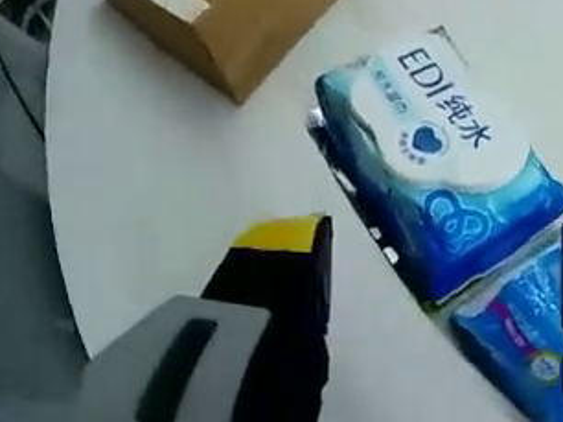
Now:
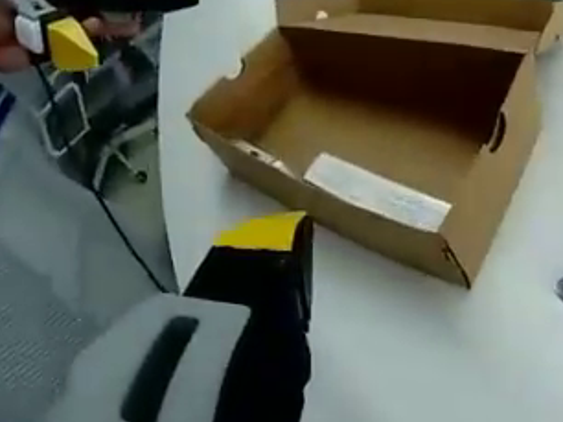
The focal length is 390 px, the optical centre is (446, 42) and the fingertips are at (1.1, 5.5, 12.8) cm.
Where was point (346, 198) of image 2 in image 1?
[160, 4]
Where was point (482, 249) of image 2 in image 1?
[257, 70]
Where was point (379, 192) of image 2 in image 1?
[183, 1]
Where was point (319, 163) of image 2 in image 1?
out of view
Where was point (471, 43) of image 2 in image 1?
out of view
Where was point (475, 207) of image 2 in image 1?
[239, 18]
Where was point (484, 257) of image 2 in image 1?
[256, 77]
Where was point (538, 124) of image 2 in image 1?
out of view
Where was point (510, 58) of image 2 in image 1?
out of view
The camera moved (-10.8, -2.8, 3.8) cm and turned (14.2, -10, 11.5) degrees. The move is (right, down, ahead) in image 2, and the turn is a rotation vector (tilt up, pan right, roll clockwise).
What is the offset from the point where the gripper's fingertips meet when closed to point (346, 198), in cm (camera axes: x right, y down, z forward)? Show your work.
In image 1: (160, 4)
Lens distortion: too large to triangulate
Depth by eye ≈ 23.7 cm
Right of the camera ≈ -6.6 cm
Down from the camera ≈ 10.2 cm
Offset = (right, down, depth) - fingertips = (-6.6, 10.2, 23.7) - (1.1, 5.5, 12.8) = (-7.7, 4.7, 10.9) cm
Would closing now pinch that exact spot? no
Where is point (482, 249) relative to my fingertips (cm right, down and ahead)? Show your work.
In image 1: (257, 70)
Lens distortion: too large to triangulate
Depth by eye ≈ 23.4 cm
Right of the camera ≈ 2.4 cm
Down from the camera ≈ 13.8 cm
Offset = (right, down, depth) - fingertips = (2.4, 13.8, 23.4) - (1.1, 5.5, 12.8) = (1.3, 8.3, 10.6) cm
Would closing now pinch that exact spot? no
